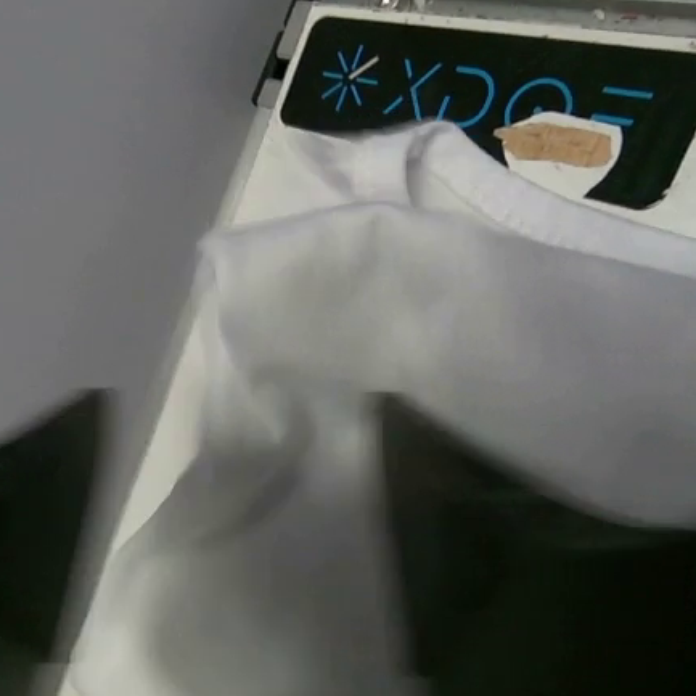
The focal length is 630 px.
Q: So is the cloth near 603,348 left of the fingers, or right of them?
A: right
